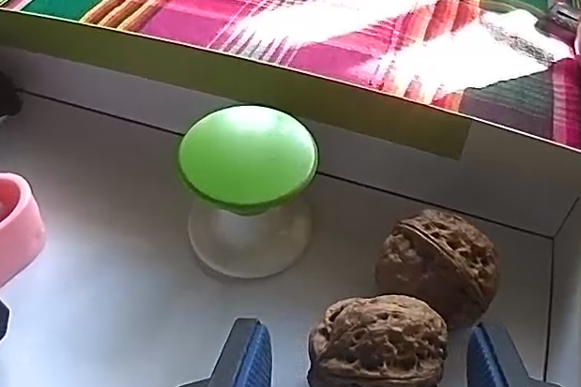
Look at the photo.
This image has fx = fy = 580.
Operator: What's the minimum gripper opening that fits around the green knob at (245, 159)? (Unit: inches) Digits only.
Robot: 1.3
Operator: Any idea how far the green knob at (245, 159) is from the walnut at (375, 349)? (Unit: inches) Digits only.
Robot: 2.1
